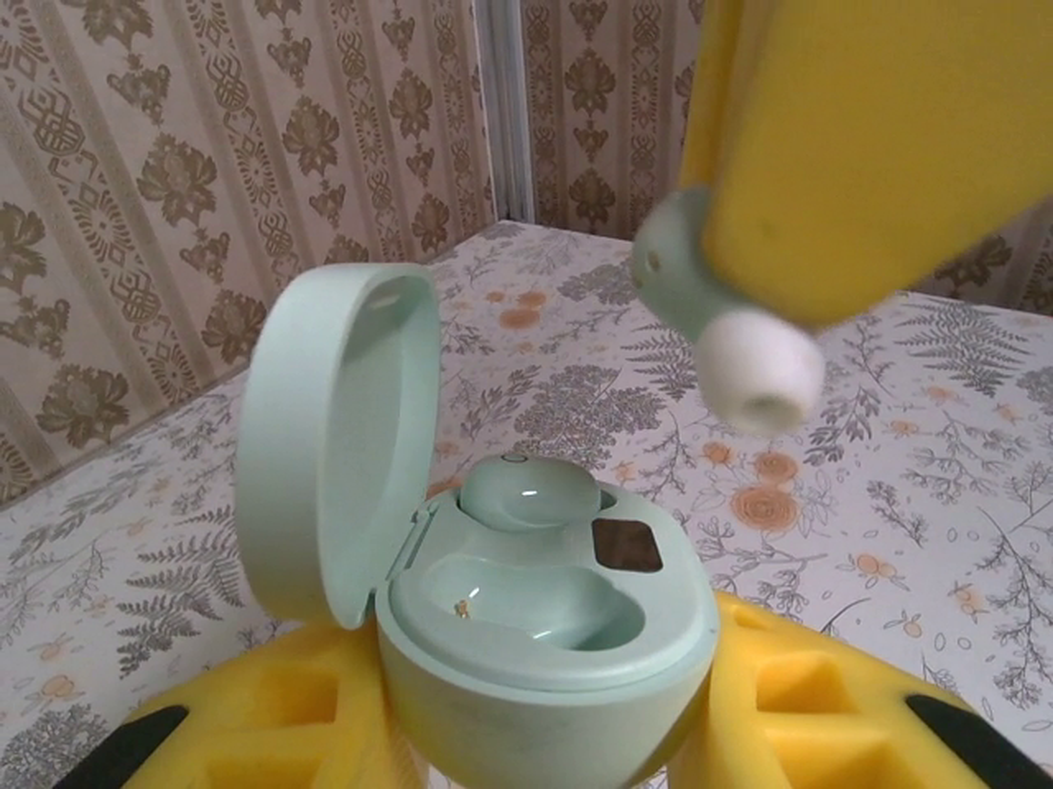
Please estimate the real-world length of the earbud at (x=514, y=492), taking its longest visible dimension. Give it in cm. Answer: around 2.0 centimetres
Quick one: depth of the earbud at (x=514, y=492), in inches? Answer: around 3.6 inches
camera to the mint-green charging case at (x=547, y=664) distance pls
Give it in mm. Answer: around 58 millimetres
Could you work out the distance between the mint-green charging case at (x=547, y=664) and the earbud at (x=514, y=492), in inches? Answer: around 1.4 inches
